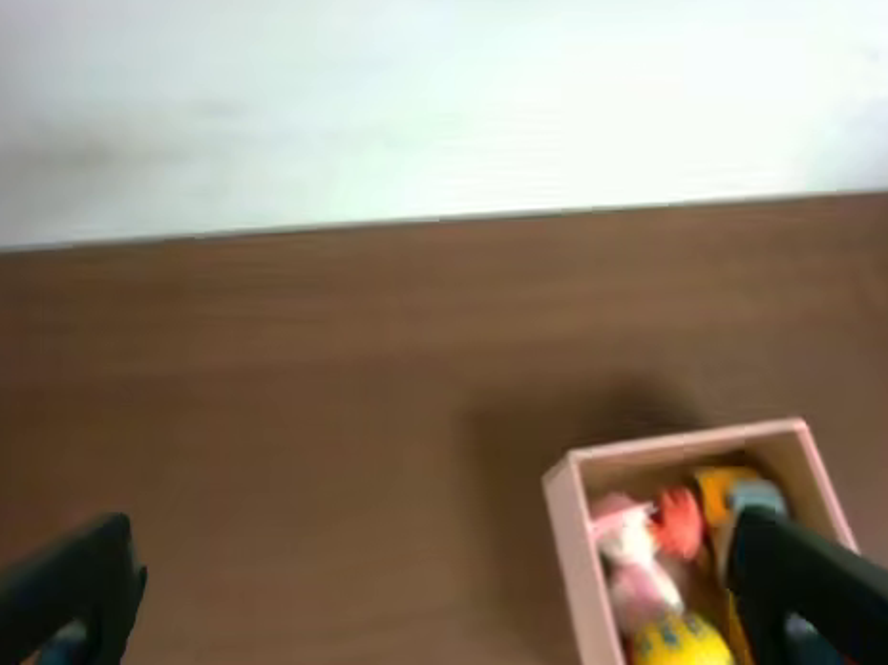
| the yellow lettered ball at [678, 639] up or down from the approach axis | down |
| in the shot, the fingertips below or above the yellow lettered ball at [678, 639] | above |
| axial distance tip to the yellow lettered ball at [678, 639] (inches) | 8 |
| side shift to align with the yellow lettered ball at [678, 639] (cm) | 16 to the right |
